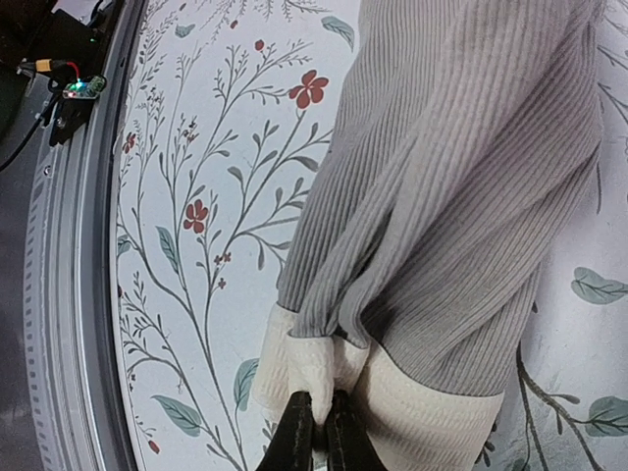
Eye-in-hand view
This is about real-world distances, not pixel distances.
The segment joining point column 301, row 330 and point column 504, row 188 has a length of 2.7 in.
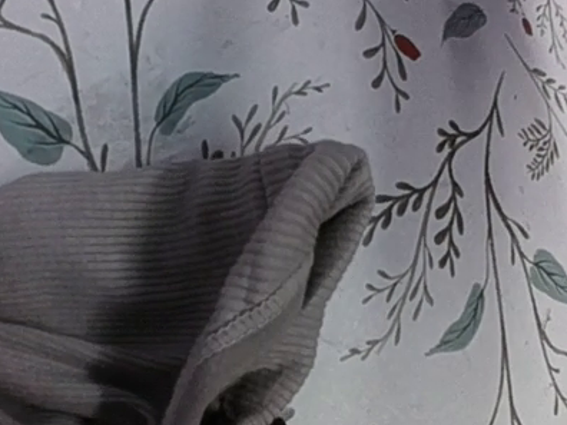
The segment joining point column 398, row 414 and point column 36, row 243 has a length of 4.1 in.
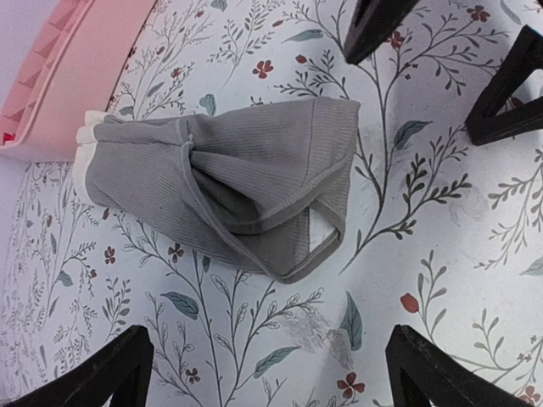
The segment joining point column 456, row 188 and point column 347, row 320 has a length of 3.5 in.
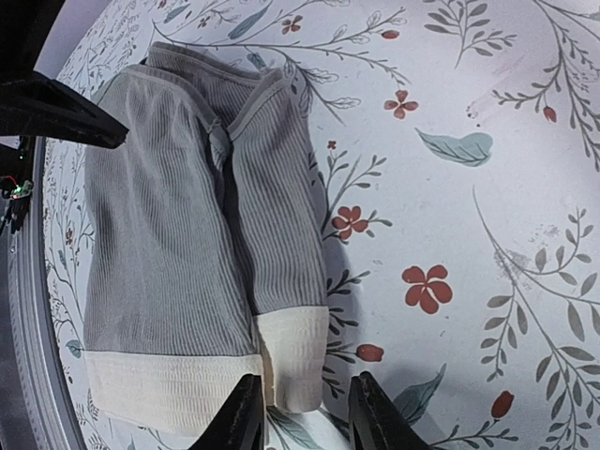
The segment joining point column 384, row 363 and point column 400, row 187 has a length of 2.4 in.
